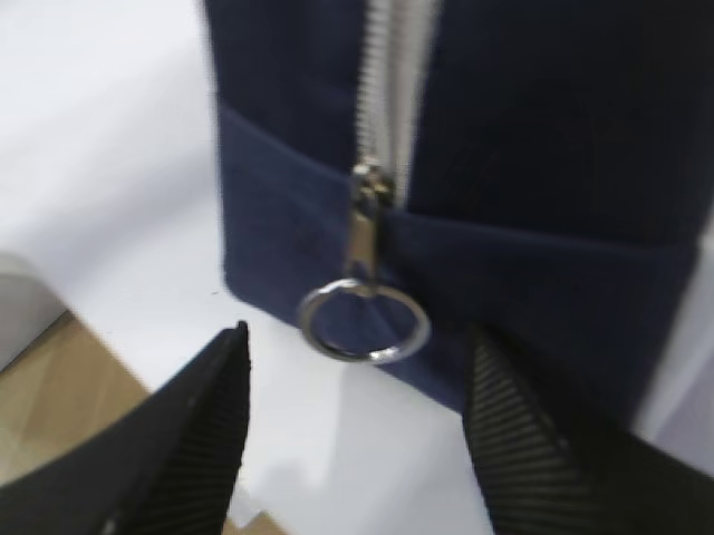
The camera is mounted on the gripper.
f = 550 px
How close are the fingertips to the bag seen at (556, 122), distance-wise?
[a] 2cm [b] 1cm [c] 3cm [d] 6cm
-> d
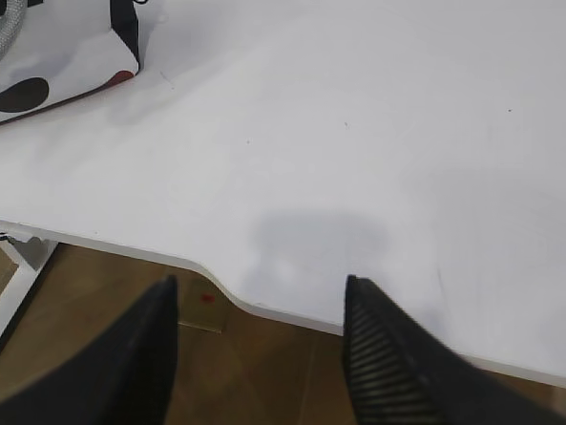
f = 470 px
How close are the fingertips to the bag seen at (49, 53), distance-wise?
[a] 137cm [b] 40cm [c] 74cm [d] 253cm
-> b
